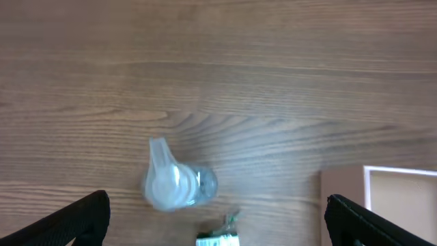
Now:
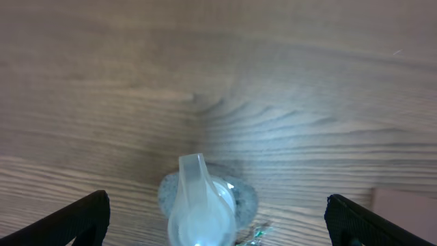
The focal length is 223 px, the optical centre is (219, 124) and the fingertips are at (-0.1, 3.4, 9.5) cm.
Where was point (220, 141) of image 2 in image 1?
[192, 148]
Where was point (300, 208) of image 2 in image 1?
[263, 195]
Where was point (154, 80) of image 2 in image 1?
[134, 105]
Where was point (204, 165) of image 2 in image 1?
[166, 146]
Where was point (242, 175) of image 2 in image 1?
[213, 173]
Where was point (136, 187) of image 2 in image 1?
[125, 194]
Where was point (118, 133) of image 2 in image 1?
[107, 150]
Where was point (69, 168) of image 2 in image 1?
[67, 184]
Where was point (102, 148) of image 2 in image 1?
[94, 164]
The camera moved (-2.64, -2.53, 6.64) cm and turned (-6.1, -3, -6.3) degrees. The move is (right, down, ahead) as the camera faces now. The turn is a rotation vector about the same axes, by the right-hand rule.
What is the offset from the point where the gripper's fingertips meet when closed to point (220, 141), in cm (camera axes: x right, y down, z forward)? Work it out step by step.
In image 1: (192, 148)
Lens distortion: small
Without the rotation = (192, 148) rotated by (6.1, 3, 6.3) degrees = (203, 122)
Parallax in y = 122 - 141 = -19 px
Pixels from centre = 122 - 124 = -2 px
Depth = (focal length × move down - pixels from centre × move ahead) / parallax = (223 × (-2.53) - (-2) × 6.64) / (-19) = (-564.19 - (-13.28)) / (-19) = -550.91 / (-19) = 29.0 cm
Right of the camera = (x - centre x) × depth / focal length = (220 - 219) × 29.0 / 223 = 0.1 cm
Down from the camera = (y - centre y) × depth / focal length = (141 - 124) × 29.0 / 223 = 2.2 cm
Offset = (right, down, depth) - fingertips = (0.1, 2.2, 29.0) - (-0.1, 3.4, 9.5) = (0.2, -1.2, 19.5) cm
Between the fingers? no
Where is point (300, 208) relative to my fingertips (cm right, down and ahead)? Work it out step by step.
In image 1: (263, 195)
Lens distortion: small
Without the rotation = (263, 195) rotated by (6.1, 3, 6.3) degrees = (267, 175)
Parallax in x = 267 - 300 = -33 px
Pixels from centre = 267 - 219 = 48 px
Depth = (focal length × move right - pixels from centre × move ahead) / parallax = (223 × (-2.64) - 48 × 6.64) / (-33) = (-588.72 - 318.72) / (-33) = -907.44 / (-33) = 27.5 cm
Right of the camera ≈ 10.1 cm
Down from the camera ≈ 10.6 cm
Offset = (right, down, depth) - fingertips = (10.1, 10.6, 27.5) - (-0.1, 3.4, 9.5) = (10.2, 7.2, 18.0) cm
Between the fingers? no
